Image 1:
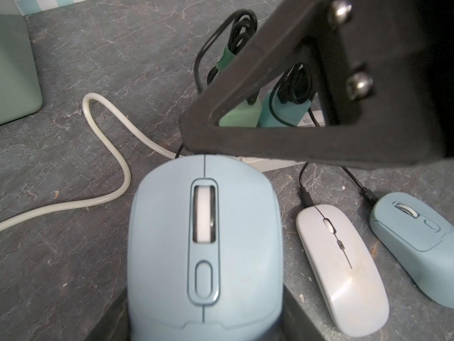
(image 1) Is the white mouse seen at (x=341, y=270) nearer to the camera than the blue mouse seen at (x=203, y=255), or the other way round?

The blue mouse is closest.

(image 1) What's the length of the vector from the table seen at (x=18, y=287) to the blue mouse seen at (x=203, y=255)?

It's about 221 mm.

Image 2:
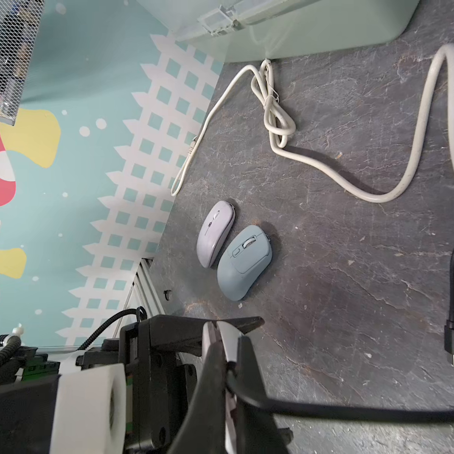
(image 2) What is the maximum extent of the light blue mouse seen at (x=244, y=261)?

Maybe 99 mm.

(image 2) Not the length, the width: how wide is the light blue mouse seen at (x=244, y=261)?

My estimate is 57 mm.

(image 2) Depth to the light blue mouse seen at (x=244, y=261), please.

Roughly 331 mm.

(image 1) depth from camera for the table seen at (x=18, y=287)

The camera is 188 mm from the table seen at (x=18, y=287).

